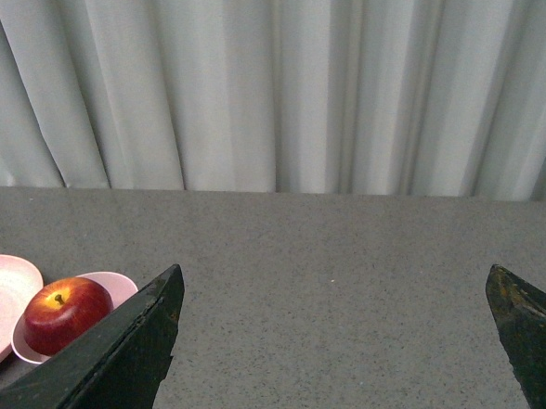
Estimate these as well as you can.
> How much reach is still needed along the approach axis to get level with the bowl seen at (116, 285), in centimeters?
24.4cm forward.
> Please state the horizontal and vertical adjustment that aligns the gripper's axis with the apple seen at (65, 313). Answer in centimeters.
Move the gripper 23.0cm left and 20.6cm down.
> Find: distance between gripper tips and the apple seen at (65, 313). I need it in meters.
I'd put it at 0.352m.
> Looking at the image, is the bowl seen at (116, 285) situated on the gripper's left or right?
The answer is left.
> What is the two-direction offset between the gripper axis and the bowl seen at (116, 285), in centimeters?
Move the gripper 22.3cm left and 24.5cm down.
